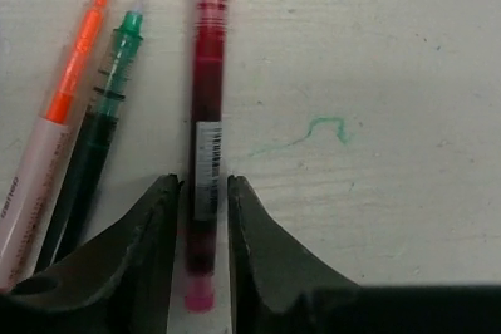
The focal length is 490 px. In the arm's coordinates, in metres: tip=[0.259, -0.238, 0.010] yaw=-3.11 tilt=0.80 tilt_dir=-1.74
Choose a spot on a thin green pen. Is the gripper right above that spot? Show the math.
Thin green pen: at (89, 156)
Spot straight below the gripper: (207, 188)
Gap right in the image ≈ -0.034 m
Gap up in the image ≈ 0.011 m
Image right, in the arm's axes = (cos(yaw), sin(yaw)) = (cos(-3.11), sin(-3.11)) = (-1.000, -0.032)
Image up, in the arm's axes = (-sin(yaw), cos(yaw)) = (0.032, -1.000)
Move = gap right · image right + gap up · image up = -0.034 · (-1.000, -0.032) + 0.011 · (0.032, -1.000) = (0.034, -0.010) m
Target = tip + move = (0.259, -0.238) + (0.034, -0.010) = (0.293, -0.248) m
Length of the move = √(0.034² + (-0.010)²) = 0.035 m
Lined up (within 0.02 m)? 0.035 ≥ 0.02, so no
